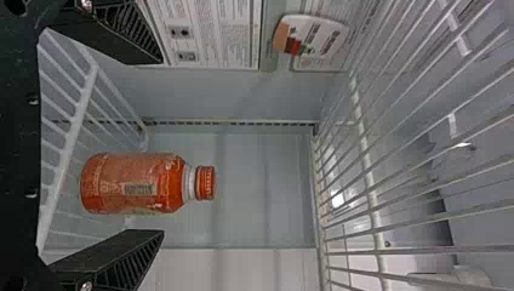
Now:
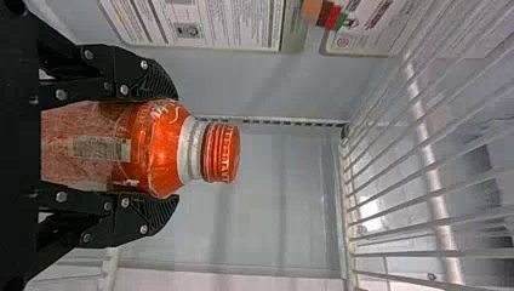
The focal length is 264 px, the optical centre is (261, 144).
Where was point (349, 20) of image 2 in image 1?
[308, 48]
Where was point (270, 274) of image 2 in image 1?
[258, 248]
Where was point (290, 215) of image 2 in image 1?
[273, 200]
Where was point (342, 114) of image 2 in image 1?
[312, 116]
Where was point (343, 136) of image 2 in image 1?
[314, 133]
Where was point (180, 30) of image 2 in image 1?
[181, 56]
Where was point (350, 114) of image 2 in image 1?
[319, 116]
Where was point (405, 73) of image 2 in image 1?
[350, 86]
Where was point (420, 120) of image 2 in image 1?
[358, 121]
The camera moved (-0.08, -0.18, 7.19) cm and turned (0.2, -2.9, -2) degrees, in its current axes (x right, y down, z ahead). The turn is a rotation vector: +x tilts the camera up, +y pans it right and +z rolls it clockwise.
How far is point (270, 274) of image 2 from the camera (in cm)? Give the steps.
In image 1: (258, 248)
Lens distortion: small
With the camera's turn undone = (258, 248) rotated by (-0.2, 2.9, 2) degrees = (268, 249)
Parallax in y = 249 - 274 = -25 px
Pixels from centre = 249 - 144 = 105 px
Depth = (focal length * move down - pixels from centre * move ahead) / parallax = (264 * (-0.18) - 105 * 7.19) / (-25) = (-47.52 - 754.95) / (-25) = -802.47 / (-25) = 32.1 cm
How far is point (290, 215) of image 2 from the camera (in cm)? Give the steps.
In image 1: (273, 200)
Lens distortion: small
With the camera's turn undone = (273, 200) rotated by (-0.2, 2.9, 2) degrees = (284, 202)
Parallax in y = 202 - 215 = -13 px
Pixels from centre = 202 - 144 = 58 px
Depth = (focal length * move down - pixels from centre * move ahead) / parallax = (264 * (-0.18) - 58 * 7.19) / (-13) = (-47.52 - 417.02) / (-13) = -464.54 / (-13) = 35.7 cm
